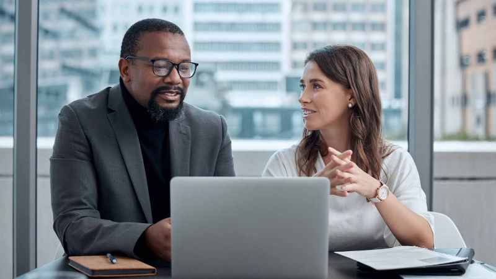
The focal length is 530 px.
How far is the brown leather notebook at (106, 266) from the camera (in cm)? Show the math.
Endpoints: (70, 266), (152, 266)
Real span ≈ 22.8 cm
Span in the image = 152 - 70 = 82 px
Distance = focal length · real span / span in the image = 530 · 22.8 / 82 = 147.4 cm
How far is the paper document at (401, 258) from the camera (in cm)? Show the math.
Endpoints: (335, 252), (467, 258)
Real span ≈ 38.3 cm
Span in the image = √((467 - 335)² + (258 - 252)²) = 132 px
Distance = focal length · real span / span in the image = 530 · 38.3 / 132 = 153.8 cm
